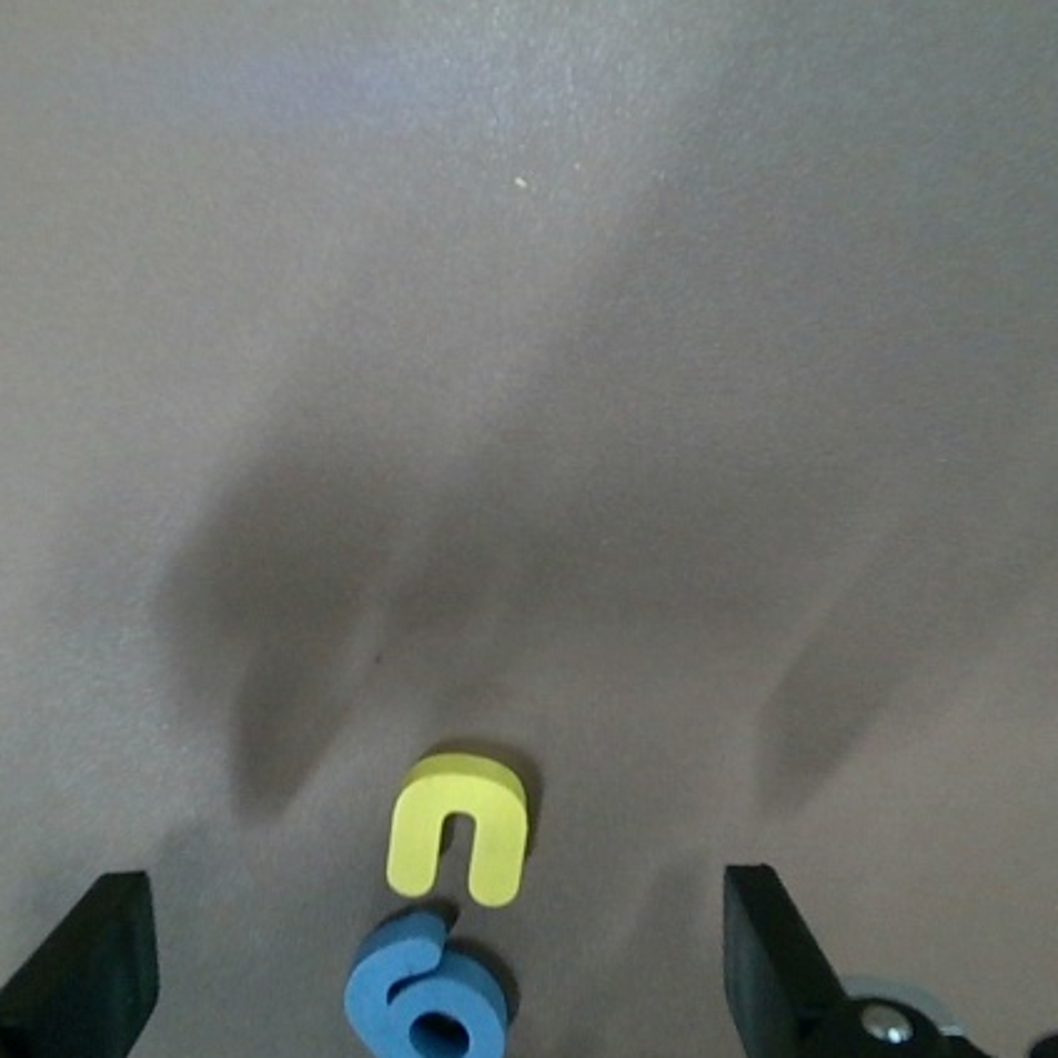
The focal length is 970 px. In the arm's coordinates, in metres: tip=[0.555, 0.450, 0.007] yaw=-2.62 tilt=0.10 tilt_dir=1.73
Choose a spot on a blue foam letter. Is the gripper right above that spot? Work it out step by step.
Blue foam letter: at (425, 1006)
Going straight down, the gripper lands at: (442, 873)
Offset right in the image ≈ -0.003 m
Offset up in the image ≈ -0.026 m
Image right, in the arm's axes = (cos(yaw), sin(yaw)) = (cos(-2.62), sin(-2.62)) = (-0.867, -0.498)
Image up, in the arm's axes = (-sin(yaw), cos(yaw)) = (0.498, -0.867)
Move = offset right × image right + offset up × image up = -0.003 × (-0.867, -0.498) + (-0.026) × (0.498, -0.867) = (-0.010, 0.024) m
Target = tip + move = (0.555, 0.450) + (-0.010, 0.024) = (0.545, 0.474) m
Distance to move = √((-0.010)² + 0.024²) = 0.026 m
Lined up (within 0.02 m)? 0.026 ≥ 0.02, so no
